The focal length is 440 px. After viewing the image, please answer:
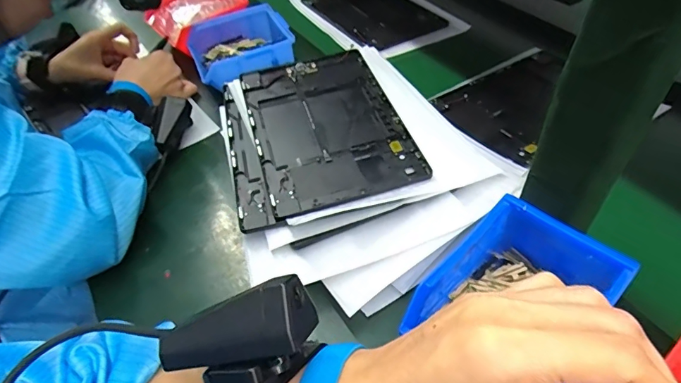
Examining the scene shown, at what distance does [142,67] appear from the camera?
0.565 m

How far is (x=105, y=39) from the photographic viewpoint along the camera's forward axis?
637mm

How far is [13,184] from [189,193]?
0.170 meters

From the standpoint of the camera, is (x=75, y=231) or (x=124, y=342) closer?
(x=124, y=342)

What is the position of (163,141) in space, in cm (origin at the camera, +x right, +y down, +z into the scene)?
(-20.6, -5.8, 51.4)

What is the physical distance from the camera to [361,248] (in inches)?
15.91

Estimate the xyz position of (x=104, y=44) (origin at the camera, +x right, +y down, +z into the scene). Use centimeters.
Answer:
(-34.0, -21.3, 63.8)

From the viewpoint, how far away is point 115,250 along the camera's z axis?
40.4 cm

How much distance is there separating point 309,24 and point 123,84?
1.290ft

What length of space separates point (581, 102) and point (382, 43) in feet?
1.504

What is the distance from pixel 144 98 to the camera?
0.525 m

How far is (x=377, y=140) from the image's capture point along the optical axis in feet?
1.522

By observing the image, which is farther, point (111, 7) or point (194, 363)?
point (111, 7)

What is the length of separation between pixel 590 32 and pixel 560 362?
0.200 m

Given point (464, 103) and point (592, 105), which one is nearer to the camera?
point (592, 105)

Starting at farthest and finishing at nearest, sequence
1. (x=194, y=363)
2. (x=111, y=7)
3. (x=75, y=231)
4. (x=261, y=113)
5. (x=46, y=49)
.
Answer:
1. (x=46, y=49)
2. (x=111, y=7)
3. (x=261, y=113)
4. (x=75, y=231)
5. (x=194, y=363)

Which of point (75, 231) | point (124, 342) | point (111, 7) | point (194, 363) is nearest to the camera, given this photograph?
point (194, 363)

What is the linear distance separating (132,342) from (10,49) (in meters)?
0.573

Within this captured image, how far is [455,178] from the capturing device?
42.0 cm

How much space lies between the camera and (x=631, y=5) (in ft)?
0.768

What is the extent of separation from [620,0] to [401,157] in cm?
23.3

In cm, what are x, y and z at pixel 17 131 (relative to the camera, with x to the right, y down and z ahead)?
(-28.0, -5.2, 38.3)

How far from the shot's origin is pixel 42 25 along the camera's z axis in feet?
1.886
